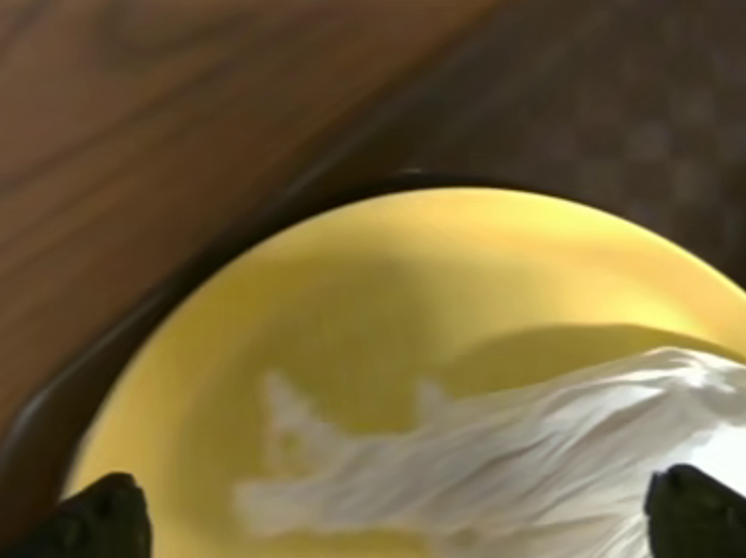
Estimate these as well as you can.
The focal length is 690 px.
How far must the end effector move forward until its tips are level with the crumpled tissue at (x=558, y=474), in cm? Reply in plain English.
The forward offset of the crumpled tissue at (x=558, y=474) from the gripper's fingertips along the gripper's axis is 3.5 cm.

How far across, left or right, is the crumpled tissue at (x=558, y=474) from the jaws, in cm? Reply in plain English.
Lining my fingers up with the crumpled tissue at (x=558, y=474) takes a sideways move of 3.5 cm to the right.

